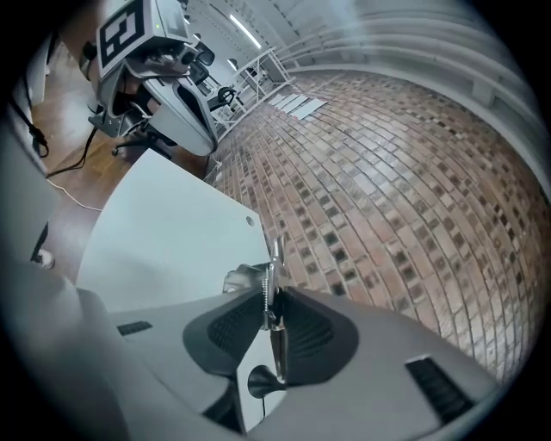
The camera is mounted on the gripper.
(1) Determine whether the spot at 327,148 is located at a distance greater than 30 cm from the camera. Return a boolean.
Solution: true
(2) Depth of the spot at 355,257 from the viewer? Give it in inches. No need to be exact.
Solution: about 16 in
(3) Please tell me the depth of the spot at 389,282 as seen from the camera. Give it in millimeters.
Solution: about 310 mm
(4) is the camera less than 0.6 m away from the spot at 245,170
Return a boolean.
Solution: false
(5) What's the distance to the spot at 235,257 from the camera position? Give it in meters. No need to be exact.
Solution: about 0.42 m
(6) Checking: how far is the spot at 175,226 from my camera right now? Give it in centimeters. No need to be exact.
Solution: about 29 cm
